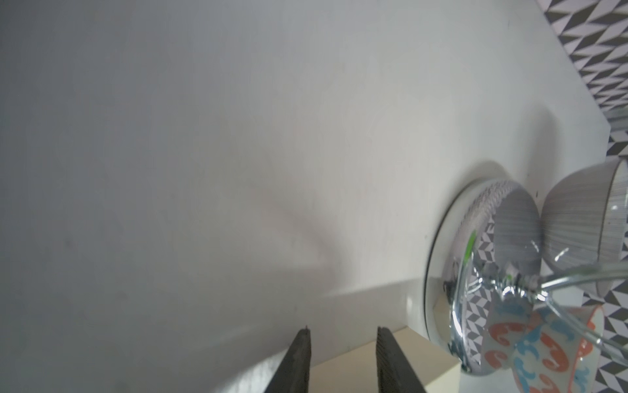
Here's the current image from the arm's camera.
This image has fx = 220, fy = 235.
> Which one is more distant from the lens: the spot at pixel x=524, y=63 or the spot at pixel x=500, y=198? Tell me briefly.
The spot at pixel x=524, y=63.
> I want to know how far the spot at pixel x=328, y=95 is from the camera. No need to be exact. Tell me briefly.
Somewhere near 104 mm.
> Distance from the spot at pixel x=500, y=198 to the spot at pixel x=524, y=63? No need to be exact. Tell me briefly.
Around 154 mm.
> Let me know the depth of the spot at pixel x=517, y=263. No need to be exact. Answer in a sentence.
It's about 177 mm away.
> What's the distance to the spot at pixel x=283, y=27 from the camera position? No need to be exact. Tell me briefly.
91 mm.
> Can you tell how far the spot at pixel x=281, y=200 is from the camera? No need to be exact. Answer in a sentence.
It's about 95 mm away.
